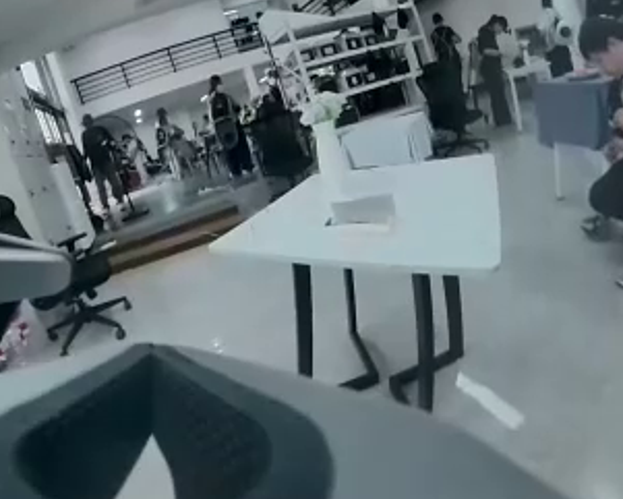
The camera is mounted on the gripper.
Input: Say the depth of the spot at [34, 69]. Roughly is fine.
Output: 3.0 meters
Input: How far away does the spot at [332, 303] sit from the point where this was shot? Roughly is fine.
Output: 1.9 meters
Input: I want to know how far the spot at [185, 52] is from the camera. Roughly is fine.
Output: 4.2 meters
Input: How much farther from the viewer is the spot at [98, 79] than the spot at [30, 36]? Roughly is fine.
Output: 1.7 meters
